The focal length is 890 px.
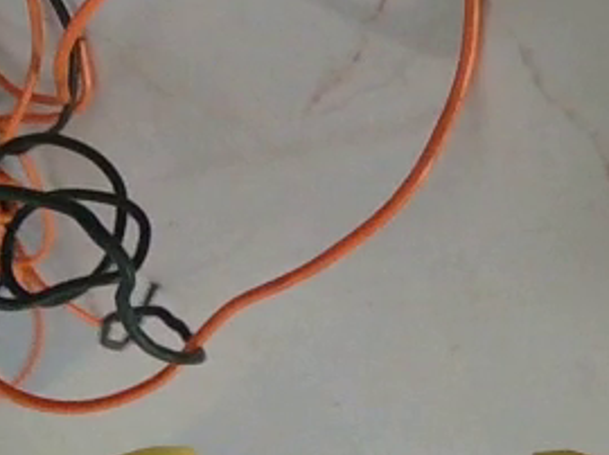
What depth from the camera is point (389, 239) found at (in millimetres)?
130

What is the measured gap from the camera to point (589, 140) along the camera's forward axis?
9.6 centimetres

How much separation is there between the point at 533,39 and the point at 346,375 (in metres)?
0.084

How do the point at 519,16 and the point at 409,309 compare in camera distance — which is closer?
the point at 519,16

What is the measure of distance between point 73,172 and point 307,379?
0.065 meters

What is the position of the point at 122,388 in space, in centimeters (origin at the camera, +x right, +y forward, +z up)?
(-4.8, 24.3, -4.3)

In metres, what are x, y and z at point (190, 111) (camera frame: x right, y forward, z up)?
(-0.018, 0.145, 0.019)

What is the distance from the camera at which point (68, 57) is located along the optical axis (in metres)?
0.155

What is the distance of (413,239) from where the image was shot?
0.126 m

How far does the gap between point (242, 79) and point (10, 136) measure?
80 millimetres

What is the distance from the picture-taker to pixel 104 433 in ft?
0.910

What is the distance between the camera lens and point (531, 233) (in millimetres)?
110

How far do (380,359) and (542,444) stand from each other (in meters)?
0.030

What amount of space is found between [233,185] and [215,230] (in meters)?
0.015

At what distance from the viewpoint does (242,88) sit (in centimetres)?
13.2

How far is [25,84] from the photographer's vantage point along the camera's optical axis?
0.166 meters

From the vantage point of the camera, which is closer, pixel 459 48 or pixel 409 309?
pixel 459 48

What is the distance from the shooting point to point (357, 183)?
127mm

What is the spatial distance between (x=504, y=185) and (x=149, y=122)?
0.071 meters

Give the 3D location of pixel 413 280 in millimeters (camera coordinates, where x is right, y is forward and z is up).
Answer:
(16, 131, -8)
